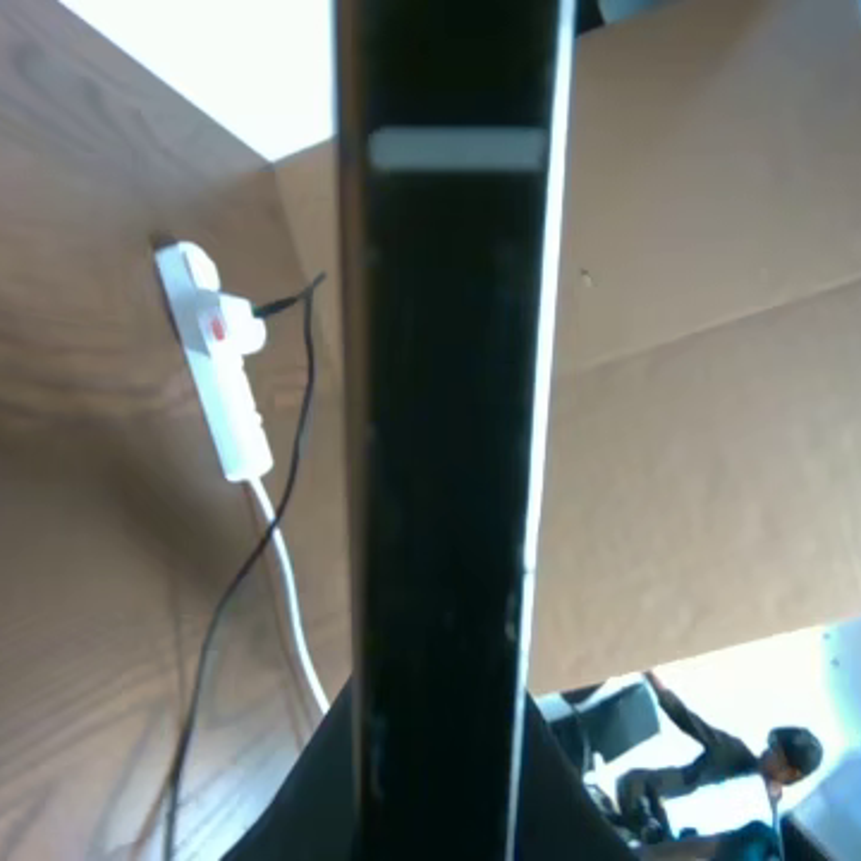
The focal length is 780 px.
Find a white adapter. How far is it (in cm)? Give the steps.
Position in the image: (223, 333)
Edge pixels: (193, 246), (267, 471)
Apparent span = √((267 − 193)² + (471 − 246)²) = 237 px
Real span ≈ 20.3 cm
Distance = focal length × real span / apparent span = 780 × 20.3 / 237 = 66.8 cm
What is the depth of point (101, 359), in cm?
52.8
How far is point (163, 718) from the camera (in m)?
0.475
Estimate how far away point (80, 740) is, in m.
0.401
